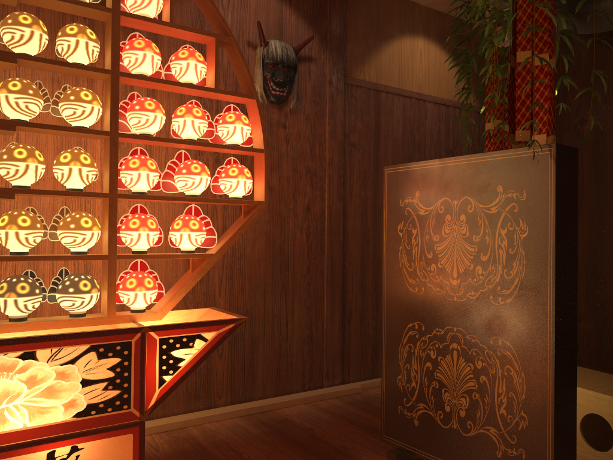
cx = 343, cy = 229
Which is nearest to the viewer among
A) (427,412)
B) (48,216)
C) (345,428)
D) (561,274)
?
(561,274)

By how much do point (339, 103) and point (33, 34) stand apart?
178 centimetres

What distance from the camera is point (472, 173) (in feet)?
6.42

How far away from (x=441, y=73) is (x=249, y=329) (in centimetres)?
222

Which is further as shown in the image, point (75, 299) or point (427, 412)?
point (427, 412)

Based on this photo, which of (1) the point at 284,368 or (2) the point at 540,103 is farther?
(1) the point at 284,368

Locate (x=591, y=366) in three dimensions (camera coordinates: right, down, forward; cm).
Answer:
(183, 100, 390)

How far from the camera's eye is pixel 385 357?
2295 mm

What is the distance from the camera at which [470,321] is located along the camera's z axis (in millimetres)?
1953

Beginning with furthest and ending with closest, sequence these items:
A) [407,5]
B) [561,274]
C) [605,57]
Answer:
[605,57] > [407,5] > [561,274]

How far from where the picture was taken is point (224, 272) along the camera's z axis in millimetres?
2801

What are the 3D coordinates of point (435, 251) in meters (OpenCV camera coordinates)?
(0.36, 0.09, 2.09)

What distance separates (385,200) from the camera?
231cm

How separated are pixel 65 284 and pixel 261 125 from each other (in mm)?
969

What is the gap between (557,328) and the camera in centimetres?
171

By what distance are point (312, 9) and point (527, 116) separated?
5.78 feet

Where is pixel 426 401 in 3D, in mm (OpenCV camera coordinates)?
(331, 684, 2111)

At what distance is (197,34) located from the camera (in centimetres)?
208

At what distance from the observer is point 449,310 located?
2.03 metres

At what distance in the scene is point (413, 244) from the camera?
2177 millimetres

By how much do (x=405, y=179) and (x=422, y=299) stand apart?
0.50 meters

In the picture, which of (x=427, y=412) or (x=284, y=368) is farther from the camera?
(x=284, y=368)

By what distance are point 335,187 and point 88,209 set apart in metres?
1.37
